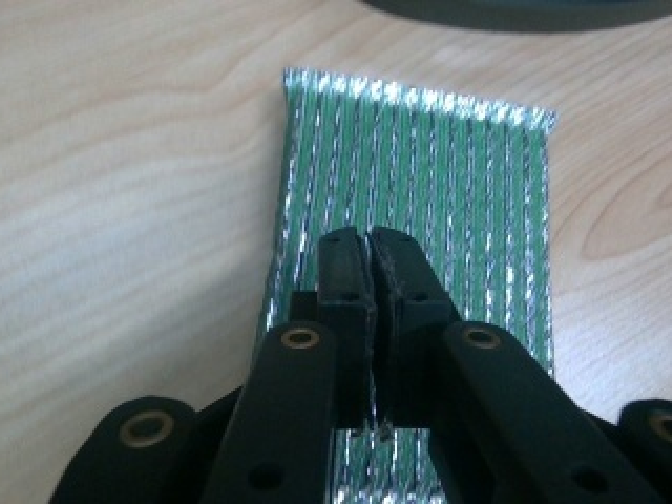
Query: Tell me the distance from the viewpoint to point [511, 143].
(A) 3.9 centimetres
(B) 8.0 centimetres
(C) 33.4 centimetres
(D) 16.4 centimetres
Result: D
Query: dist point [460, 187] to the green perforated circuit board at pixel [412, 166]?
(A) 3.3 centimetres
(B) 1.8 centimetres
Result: B
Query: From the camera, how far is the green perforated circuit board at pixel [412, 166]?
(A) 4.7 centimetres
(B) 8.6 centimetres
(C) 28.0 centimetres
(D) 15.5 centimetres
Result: D
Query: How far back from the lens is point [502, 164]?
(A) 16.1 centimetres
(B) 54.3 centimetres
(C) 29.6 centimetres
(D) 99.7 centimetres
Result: A
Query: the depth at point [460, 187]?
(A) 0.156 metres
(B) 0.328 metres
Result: A
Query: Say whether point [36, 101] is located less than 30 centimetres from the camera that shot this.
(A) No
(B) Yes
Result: B
